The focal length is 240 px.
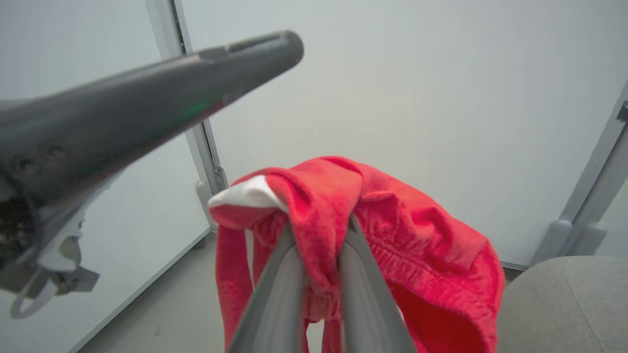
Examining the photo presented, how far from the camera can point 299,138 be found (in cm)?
66.5

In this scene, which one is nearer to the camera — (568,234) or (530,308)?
(530,308)

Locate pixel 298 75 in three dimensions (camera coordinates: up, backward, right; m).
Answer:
(0.245, -0.579, -0.036)

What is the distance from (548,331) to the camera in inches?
10.55

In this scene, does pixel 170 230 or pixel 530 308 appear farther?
pixel 170 230

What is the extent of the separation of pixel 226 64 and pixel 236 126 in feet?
2.262

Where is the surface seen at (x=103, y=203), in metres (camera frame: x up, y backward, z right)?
(-0.055, -0.487, -0.435)

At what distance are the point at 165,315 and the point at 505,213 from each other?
2.896ft

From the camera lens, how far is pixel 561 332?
10.01 inches

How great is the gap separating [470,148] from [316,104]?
0.364 metres

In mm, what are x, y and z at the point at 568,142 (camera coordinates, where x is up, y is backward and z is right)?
(67, -448, 499)

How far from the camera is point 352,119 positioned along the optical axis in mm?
586

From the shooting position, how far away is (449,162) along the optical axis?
21.64 inches

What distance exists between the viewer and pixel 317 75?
0.564m

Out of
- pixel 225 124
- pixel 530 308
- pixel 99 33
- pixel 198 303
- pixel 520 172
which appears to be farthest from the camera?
pixel 225 124

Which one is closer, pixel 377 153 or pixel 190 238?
pixel 377 153

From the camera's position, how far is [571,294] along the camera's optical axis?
10.76 inches

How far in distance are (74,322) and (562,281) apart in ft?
2.759

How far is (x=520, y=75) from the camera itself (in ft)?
1.412

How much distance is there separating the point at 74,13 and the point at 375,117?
2.000 feet

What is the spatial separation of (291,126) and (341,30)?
260 millimetres

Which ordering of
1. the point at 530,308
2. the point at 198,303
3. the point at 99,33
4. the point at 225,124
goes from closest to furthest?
the point at 530,308, the point at 99,33, the point at 198,303, the point at 225,124

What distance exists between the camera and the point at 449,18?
429mm
